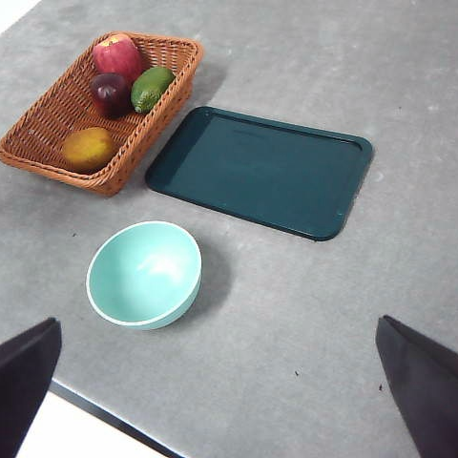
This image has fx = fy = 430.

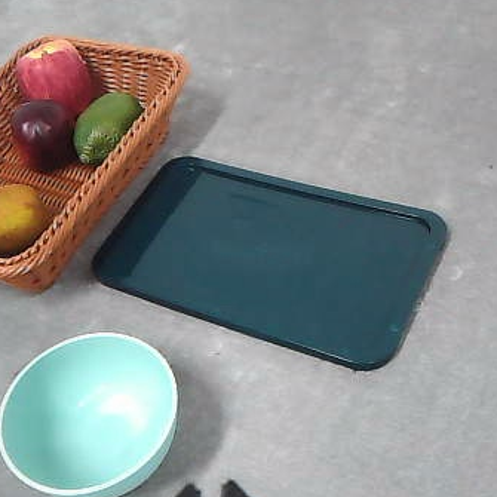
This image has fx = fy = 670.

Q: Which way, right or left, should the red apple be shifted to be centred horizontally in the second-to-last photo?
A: right
